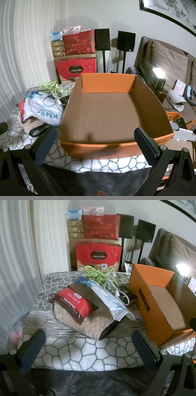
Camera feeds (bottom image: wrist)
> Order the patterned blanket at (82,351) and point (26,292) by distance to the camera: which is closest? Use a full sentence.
Depth-wise, of the patterned blanket at (82,351) and point (26,292), the nearer is the patterned blanket at (82,351).
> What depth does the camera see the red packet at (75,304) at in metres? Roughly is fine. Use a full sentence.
From where the picture was taken, the red packet at (75,304) is about 0.24 m away.
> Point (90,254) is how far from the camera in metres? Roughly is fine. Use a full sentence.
The distance between the lens and point (90,254) is 0.70 m.
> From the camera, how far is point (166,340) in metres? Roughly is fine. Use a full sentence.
Measured from the camera, point (166,340) is 0.17 m away.
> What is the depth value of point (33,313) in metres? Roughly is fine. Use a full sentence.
Point (33,313) is at a depth of 0.28 m.
